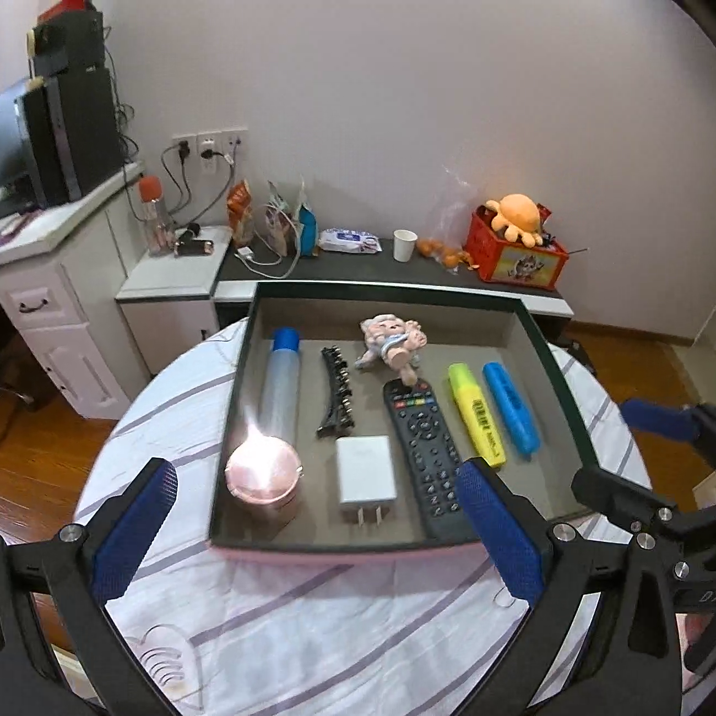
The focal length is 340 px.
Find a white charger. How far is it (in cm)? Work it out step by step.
Location: (365, 477)
Opposite edges: (337, 482), (395, 478)
Apparent span = sqrt((395 - 337)^2 + (482 - 478)^2) = 58 px
True span: about 4.0 cm
Distance from the camera = focal length * true span / apparent span = 340 * 4.0 / 58 = 23.4 cm
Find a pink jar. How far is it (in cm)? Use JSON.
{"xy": [263, 479], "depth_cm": 18.8}
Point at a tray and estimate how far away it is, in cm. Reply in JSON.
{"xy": [487, 344], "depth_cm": 33.9}
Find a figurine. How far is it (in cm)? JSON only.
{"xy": [391, 345], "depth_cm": 27.5}
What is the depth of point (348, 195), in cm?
100.9
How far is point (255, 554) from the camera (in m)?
0.174
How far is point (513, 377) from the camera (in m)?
0.309
